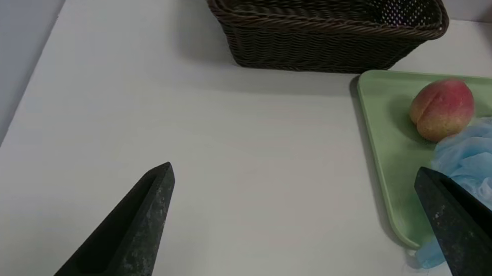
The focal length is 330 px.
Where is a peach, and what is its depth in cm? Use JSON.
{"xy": [443, 107], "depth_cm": 37.2}
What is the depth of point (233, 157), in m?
0.376
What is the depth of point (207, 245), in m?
0.322
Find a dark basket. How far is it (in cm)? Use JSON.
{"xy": [321, 36], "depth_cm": 39.3}
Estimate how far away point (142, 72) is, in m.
0.427
